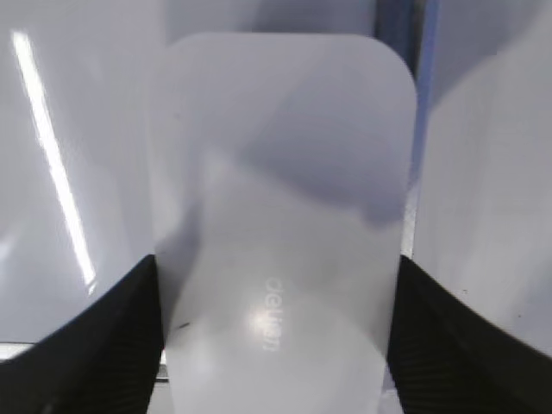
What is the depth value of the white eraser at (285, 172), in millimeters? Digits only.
96
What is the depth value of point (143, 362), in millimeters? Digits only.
97
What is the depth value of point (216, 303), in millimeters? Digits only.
107
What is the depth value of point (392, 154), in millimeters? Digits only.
95
